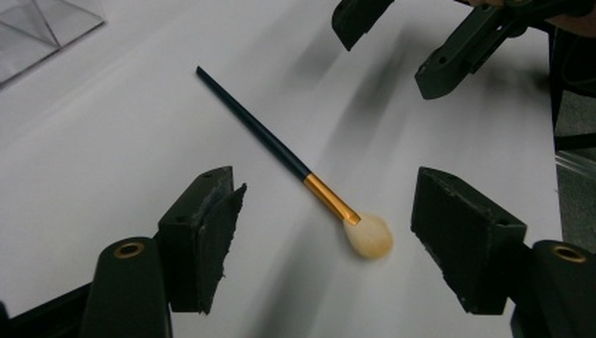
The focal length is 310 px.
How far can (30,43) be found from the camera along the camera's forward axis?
0.181 metres

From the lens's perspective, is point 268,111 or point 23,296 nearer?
point 23,296

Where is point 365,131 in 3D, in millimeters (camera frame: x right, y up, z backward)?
(43, 24, -198)

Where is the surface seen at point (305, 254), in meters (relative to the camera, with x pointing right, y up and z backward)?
(0.004, -0.041, -0.149)

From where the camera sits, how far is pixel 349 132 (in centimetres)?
19.5

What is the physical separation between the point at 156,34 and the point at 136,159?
0.109 meters

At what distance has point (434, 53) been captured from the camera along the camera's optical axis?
0.130m

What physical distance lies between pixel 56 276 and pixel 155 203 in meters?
0.048

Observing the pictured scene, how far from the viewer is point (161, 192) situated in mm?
156

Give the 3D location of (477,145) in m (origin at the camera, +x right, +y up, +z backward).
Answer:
(0.120, 0.016, -0.206)

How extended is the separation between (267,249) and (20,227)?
0.364 ft

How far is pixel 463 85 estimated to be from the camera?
0.239m

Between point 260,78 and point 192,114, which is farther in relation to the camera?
point 260,78

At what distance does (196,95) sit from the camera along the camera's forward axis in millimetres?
194

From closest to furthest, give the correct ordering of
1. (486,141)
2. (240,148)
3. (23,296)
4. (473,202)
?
(473,202) < (23,296) < (240,148) < (486,141)

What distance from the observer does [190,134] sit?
0.178 m

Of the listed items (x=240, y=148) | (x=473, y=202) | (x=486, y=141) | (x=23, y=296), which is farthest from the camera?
(x=486, y=141)

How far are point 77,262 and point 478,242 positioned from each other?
0.153 metres

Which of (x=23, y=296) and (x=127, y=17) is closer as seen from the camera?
(x=23, y=296)

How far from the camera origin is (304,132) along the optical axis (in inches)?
7.48

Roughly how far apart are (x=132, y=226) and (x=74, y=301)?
91 mm

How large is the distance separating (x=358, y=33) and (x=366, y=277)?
0.134 m

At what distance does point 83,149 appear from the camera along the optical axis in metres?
0.163
